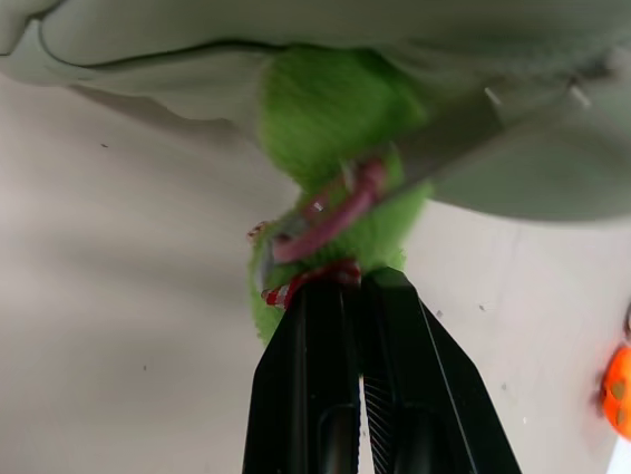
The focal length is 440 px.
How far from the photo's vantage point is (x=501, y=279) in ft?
0.998

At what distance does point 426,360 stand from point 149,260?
113 mm

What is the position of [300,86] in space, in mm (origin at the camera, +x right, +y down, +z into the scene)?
(-3, -27, 77)

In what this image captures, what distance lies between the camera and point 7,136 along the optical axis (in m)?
0.120

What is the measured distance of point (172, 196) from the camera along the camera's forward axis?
0.152 meters

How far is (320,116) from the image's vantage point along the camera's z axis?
0.078 m

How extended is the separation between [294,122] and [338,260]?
0.027m

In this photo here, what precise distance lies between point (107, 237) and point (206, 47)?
89 millimetres

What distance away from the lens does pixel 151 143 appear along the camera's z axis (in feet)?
0.478

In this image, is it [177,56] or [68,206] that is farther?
[68,206]

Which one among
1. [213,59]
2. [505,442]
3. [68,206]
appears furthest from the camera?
[68,206]

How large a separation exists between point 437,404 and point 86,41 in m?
0.085

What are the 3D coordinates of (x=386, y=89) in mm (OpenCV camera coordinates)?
(12, -26, 76)

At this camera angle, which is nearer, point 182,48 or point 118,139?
point 182,48

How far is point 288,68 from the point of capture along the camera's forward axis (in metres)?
0.077

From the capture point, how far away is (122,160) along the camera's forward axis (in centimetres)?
14.2

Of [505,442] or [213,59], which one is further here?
[213,59]

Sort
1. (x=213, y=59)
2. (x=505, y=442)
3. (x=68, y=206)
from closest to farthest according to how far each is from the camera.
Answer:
(x=505, y=442) → (x=213, y=59) → (x=68, y=206)

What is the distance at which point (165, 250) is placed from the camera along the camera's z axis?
153mm

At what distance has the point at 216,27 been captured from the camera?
72 millimetres

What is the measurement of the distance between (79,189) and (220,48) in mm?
84

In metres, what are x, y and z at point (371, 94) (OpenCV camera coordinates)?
(0.010, -0.025, 0.076)

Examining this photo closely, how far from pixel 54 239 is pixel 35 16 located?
0.075 m
